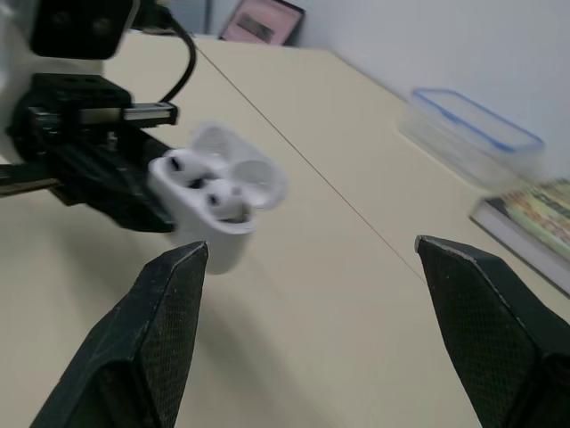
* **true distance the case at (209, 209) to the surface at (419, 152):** 537 mm
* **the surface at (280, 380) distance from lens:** 238 mm
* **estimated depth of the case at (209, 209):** 126 mm
